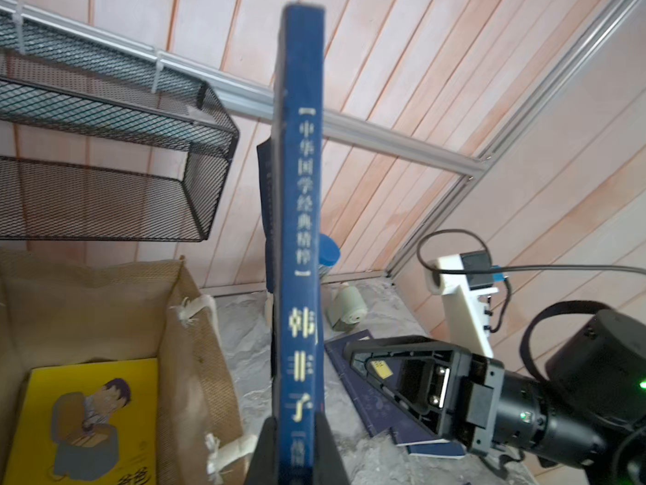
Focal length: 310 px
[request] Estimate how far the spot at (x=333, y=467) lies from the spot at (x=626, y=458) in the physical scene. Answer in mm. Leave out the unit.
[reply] 287
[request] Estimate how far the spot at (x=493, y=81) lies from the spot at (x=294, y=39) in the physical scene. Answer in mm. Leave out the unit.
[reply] 749
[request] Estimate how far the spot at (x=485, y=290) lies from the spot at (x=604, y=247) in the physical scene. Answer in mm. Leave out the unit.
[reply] 617
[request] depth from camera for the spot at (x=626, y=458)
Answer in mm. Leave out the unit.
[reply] 237
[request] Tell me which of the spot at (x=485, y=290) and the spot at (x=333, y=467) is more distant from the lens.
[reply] spot at (x=485, y=290)
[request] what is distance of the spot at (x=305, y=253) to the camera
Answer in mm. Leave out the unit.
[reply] 67
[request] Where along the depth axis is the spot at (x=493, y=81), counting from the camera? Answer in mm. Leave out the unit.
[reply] 674
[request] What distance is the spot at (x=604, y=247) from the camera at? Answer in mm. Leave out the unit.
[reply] 691
